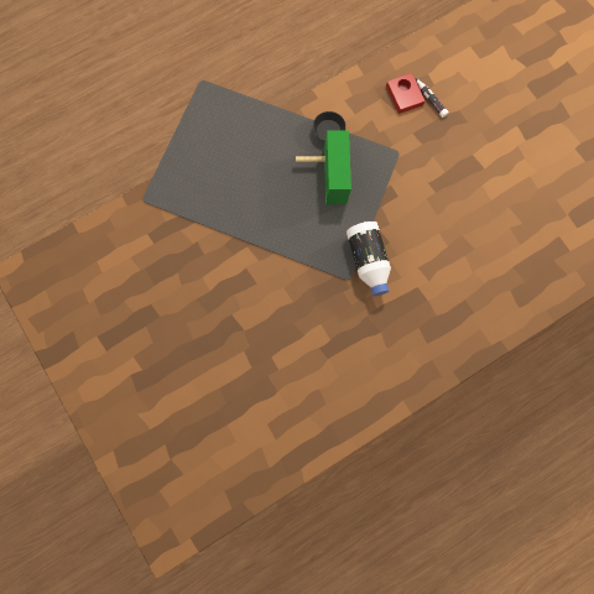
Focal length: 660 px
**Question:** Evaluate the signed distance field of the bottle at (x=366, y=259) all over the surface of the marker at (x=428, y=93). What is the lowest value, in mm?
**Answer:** 269 millimeters

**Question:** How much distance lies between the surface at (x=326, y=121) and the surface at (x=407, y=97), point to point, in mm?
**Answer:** 165 millimeters

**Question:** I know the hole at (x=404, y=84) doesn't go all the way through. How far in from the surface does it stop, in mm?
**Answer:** 16 millimeters

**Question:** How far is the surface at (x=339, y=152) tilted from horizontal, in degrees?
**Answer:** 0°

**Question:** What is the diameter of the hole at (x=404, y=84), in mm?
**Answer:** 26 millimeters

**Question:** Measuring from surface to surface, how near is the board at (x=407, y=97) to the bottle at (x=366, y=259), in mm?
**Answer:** 247 millimeters

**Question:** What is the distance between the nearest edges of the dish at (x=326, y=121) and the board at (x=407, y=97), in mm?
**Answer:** 112 millimeters

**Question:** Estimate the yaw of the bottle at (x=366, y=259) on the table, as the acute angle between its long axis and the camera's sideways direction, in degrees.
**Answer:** 76°

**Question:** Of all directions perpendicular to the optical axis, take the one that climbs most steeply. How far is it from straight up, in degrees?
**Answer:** 76°

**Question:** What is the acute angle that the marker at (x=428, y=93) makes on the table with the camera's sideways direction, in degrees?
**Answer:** 56°

